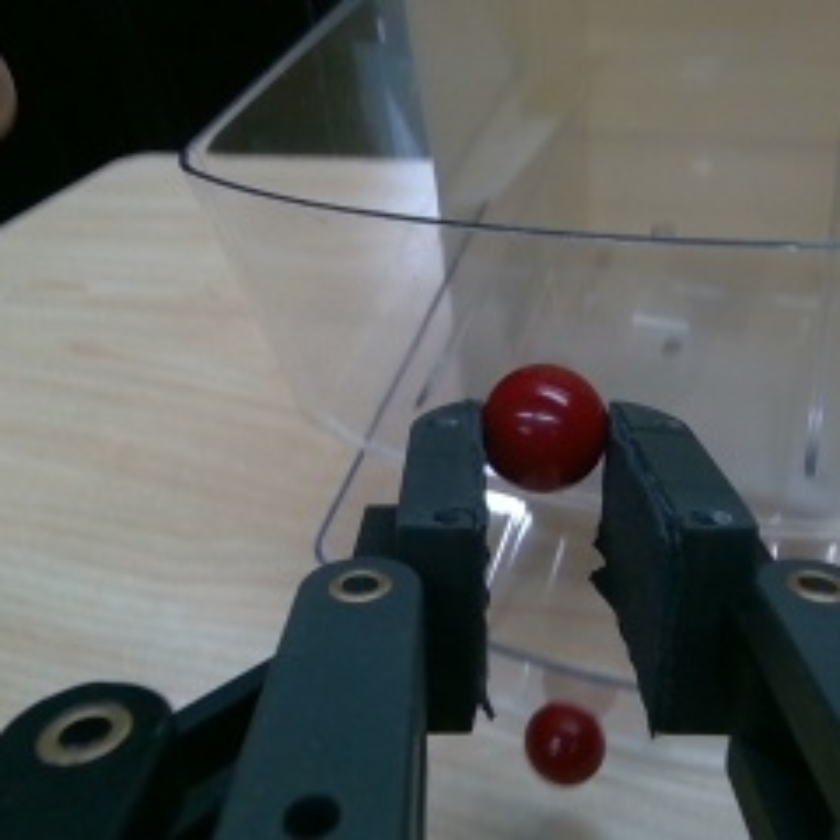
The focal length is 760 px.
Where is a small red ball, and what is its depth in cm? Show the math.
Pixel: (540, 407)
Edges: (546, 365), (546, 488)
Apparent span = 488 - 365 = 123 px
Real span ≈ 1.8 cm
Distance = focal length × real span / apparent span = 760 × 1.8 / 123 = 11.1 cm
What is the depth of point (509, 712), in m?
0.20
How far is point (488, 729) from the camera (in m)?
0.20
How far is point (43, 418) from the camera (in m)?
0.33
